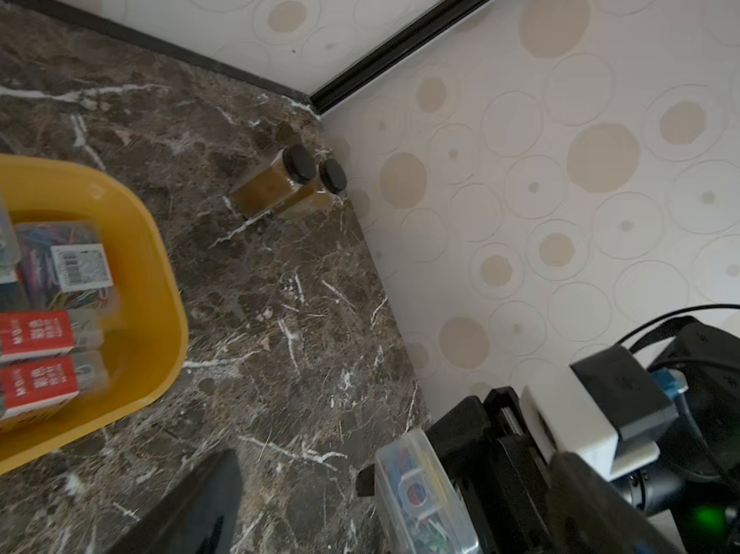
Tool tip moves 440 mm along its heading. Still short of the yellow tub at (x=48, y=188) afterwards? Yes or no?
No

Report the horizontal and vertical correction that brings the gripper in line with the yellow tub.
Left 236 mm, up 19 mm

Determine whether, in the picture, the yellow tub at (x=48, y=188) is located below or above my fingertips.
Above

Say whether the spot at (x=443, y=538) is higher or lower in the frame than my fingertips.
Lower

